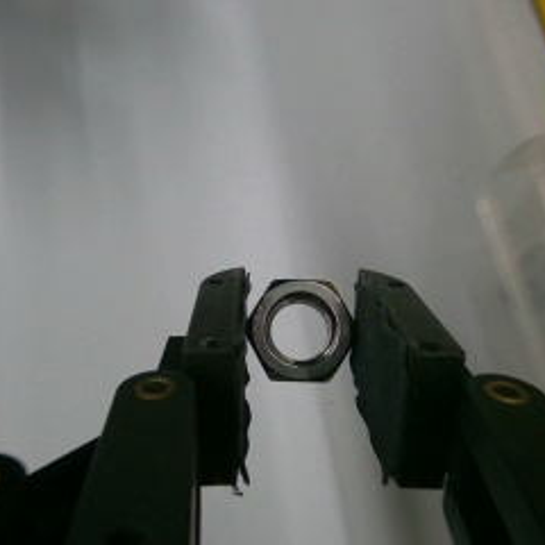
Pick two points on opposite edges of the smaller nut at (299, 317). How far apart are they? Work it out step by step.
Actual size ≈ 1.8 cm
Opposite edges: (299, 280), (299, 380)
Size in pixels = 380 - 280 = 100 px
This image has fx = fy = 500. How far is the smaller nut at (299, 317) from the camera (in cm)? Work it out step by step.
Depth = focal length * actual size / size in pixels = 500 * 1.8 / 100 = 9.0 cm
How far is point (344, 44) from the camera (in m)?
0.228
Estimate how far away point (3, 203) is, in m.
0.223
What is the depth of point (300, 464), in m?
0.180
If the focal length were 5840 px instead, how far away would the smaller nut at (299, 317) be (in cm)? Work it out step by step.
Depth = focal length * actual size / size in pixels = 5840 * 1.8 / 100 = 105.1 cm
